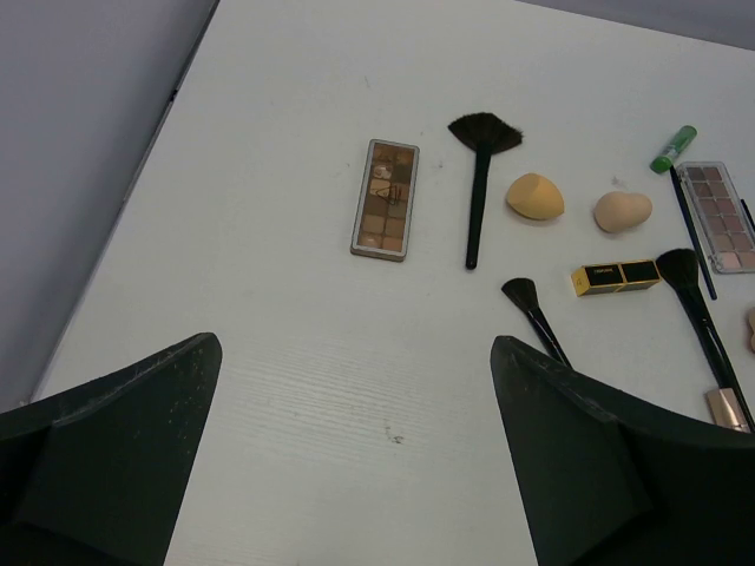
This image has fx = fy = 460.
Input: The small brush @ (488, 136) is on the left or the right of the end effector?
1. right
2. left
Output: 1
Input: how far forward along the gripper's pointing direction is the small brush @ (488, 136) relative to the finger tips
1. 35.2 centimeters
2. 61.1 centimeters
Output: 1
